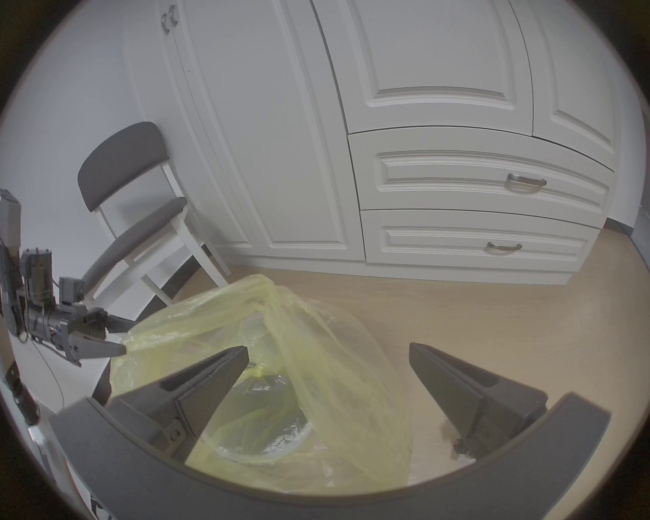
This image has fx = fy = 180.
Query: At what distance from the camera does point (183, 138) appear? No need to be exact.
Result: 41 cm.
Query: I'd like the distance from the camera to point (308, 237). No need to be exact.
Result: 56 cm.
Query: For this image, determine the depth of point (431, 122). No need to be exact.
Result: 24 cm.
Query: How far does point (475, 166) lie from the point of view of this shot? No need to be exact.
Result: 26 cm.
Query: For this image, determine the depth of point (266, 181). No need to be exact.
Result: 46 cm.
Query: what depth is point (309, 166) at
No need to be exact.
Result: 39 cm.
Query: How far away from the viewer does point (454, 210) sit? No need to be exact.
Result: 34 cm.
